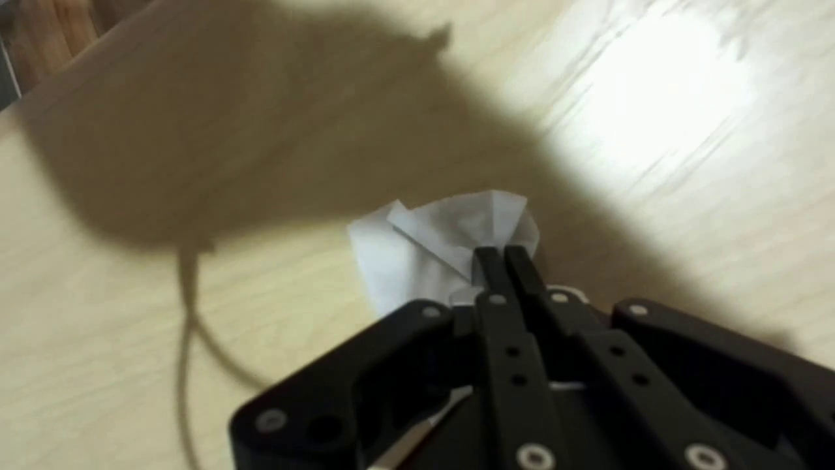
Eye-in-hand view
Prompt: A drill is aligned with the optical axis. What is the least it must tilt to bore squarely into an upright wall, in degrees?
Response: 72

